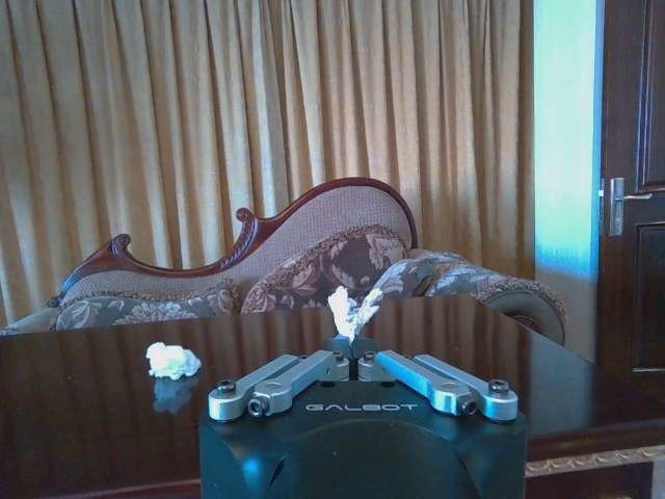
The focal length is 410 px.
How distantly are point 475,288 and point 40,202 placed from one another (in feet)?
7.731

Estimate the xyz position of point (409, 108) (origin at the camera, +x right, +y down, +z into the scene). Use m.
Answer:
(0.490, -0.863, 2.442)

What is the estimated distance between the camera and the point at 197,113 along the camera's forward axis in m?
2.306

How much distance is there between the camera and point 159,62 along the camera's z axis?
2248mm

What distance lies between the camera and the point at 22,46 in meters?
2.154

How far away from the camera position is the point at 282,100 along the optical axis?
2.381m

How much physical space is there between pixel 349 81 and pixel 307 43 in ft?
1.062

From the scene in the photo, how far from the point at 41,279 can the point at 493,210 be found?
2772 mm

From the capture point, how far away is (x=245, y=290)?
179.4 cm

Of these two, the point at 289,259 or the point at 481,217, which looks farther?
the point at 481,217

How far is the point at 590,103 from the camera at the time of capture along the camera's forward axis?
1.714 meters

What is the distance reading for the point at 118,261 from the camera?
6.035 feet

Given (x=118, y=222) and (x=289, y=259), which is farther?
(x=118, y=222)

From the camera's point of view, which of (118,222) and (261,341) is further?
(118,222)

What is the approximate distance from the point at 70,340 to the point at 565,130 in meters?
2.091

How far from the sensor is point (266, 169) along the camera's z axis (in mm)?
2354

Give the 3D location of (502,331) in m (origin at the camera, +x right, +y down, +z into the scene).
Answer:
(0.252, 0.115, 0.586)
